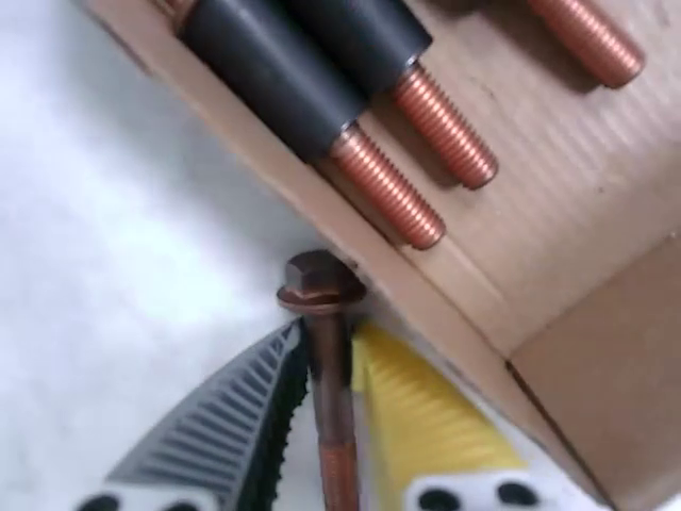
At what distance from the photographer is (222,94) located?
0.338 feet

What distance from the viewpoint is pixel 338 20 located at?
0.338ft

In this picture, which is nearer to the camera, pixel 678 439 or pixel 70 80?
pixel 678 439

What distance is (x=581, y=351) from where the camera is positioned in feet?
0.36

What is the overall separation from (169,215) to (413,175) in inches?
2.75

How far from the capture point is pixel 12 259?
14.2 centimetres

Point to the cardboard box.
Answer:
(458, 319)

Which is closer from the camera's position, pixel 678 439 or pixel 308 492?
pixel 678 439

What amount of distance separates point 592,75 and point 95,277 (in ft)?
0.48

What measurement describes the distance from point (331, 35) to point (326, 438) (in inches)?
3.87

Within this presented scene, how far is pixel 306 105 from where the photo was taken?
4.17 inches

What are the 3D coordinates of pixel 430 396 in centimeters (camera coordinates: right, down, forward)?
(1.8, 2.8, 9.7)

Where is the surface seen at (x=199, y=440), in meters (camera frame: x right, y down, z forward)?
(-0.026, 0.033, 0.088)

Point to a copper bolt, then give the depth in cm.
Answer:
[322,319], 11.9 cm

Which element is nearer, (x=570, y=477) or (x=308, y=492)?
(x=570, y=477)

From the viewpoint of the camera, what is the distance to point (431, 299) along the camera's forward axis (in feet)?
0.38

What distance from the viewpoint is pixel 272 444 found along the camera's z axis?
0.10m

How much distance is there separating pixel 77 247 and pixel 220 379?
7.0 cm

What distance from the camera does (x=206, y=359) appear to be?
0.14 m
